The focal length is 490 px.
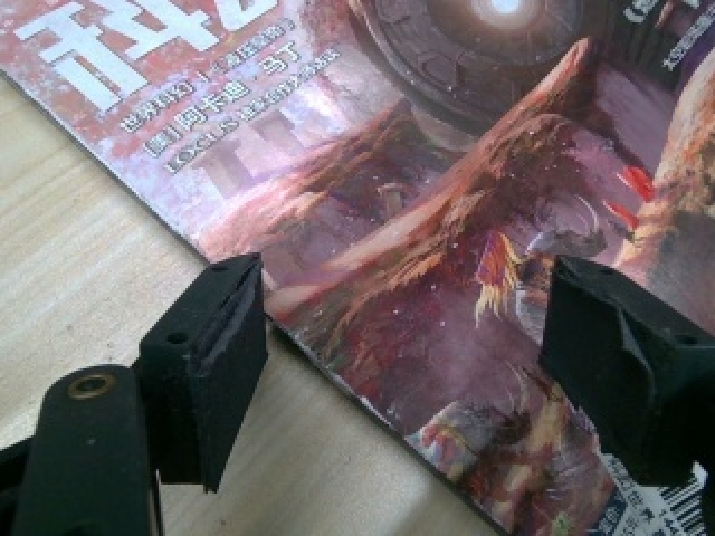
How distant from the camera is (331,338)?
103mm

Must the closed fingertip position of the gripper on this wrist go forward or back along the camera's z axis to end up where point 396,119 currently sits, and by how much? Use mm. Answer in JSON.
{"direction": "forward", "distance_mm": 20}

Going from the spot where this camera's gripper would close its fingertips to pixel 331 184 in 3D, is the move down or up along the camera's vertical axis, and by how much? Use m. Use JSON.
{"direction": "up", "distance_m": 0.028}

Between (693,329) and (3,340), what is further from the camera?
(3,340)

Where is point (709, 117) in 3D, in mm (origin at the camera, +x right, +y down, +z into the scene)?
(102, -44, 137)

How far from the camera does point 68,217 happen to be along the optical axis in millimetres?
114

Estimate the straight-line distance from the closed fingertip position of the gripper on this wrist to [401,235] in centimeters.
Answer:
1.5

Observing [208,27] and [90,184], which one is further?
[208,27]

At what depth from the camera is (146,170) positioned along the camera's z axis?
122mm

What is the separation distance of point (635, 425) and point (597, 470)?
3.3 centimetres

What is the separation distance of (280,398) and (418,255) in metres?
0.045

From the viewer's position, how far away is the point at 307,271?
0.110 meters

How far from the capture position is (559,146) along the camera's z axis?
129 mm

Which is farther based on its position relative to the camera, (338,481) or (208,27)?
(208,27)

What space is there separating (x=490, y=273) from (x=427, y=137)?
0.042 metres

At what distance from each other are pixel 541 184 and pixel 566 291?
0.162 feet

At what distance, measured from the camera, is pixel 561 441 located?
97mm

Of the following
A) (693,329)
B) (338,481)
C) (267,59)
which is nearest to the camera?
(693,329)

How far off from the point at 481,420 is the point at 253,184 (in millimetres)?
77

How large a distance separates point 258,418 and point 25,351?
0.164 ft

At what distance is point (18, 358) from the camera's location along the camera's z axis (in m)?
0.099

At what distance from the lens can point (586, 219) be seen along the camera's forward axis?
120mm

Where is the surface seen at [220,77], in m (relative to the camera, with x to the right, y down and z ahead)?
(-0.039, -0.054, 0.137)

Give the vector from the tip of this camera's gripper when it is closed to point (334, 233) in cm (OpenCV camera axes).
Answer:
(-1.8, -1.5, 0.4)

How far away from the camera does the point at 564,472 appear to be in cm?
9.5

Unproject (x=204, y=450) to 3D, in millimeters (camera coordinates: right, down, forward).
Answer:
(-20, 24, 63)

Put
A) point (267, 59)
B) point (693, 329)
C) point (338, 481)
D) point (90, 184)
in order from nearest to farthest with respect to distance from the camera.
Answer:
point (693, 329) < point (338, 481) < point (90, 184) < point (267, 59)
